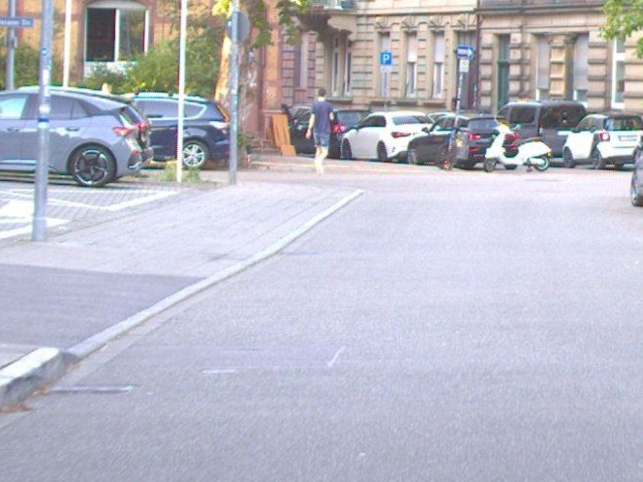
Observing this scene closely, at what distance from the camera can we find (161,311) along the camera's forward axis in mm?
24250

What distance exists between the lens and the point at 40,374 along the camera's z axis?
59.1 feet

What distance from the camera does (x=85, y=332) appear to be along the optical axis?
21.9 meters

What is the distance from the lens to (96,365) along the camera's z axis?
2006cm

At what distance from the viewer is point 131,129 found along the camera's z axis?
181ft
